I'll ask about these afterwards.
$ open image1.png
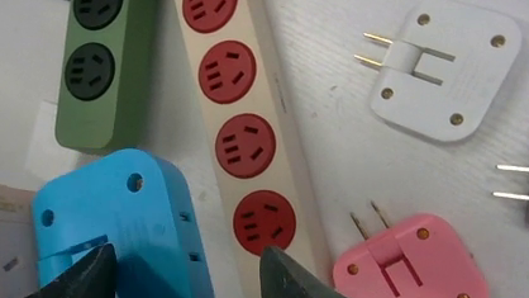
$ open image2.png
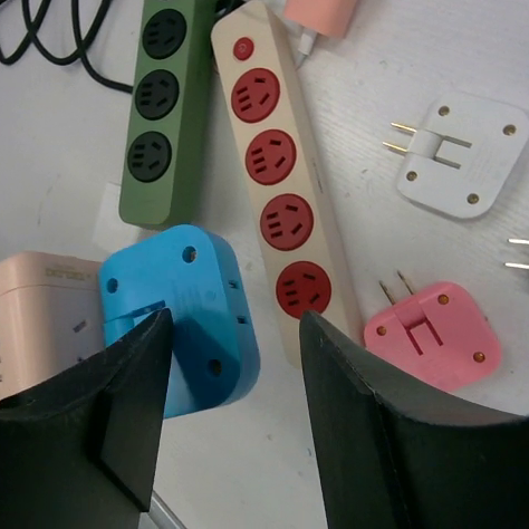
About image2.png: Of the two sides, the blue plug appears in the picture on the left.
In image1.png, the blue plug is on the left.
